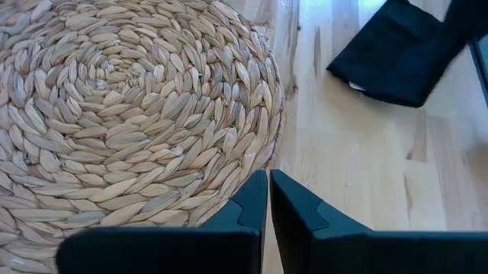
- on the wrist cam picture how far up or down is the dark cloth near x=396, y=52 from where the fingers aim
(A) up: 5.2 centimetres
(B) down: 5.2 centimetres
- (A) up: 5.2 centimetres
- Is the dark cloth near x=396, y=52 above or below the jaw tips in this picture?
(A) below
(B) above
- (B) above
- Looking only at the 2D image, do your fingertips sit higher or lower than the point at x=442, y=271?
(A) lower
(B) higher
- (B) higher
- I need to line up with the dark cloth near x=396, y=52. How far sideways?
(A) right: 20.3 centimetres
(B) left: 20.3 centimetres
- (A) right: 20.3 centimetres
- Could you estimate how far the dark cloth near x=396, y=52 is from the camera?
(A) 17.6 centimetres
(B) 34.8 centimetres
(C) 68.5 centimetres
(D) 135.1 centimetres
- (B) 34.8 centimetres
